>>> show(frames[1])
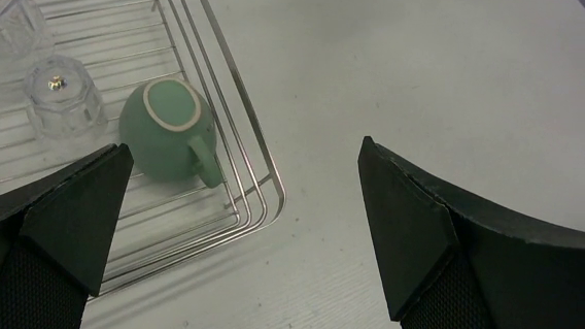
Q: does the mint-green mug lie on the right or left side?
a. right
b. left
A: b
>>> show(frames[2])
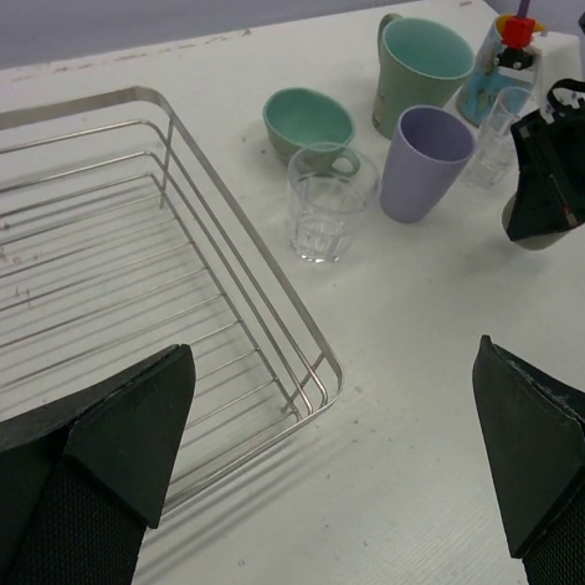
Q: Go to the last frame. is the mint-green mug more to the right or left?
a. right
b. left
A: a
